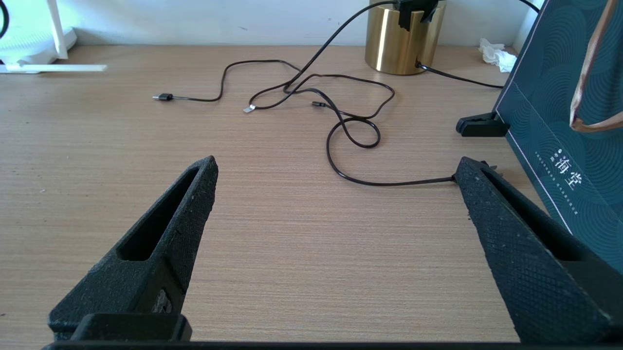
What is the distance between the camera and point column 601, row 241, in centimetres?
28.4 cm
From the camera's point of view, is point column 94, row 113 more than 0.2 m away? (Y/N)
Y
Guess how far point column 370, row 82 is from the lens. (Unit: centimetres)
53.4 cm
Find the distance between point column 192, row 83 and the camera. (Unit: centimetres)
53.9 cm
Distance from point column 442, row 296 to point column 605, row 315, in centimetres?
24.3 cm
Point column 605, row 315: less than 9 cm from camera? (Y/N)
Y
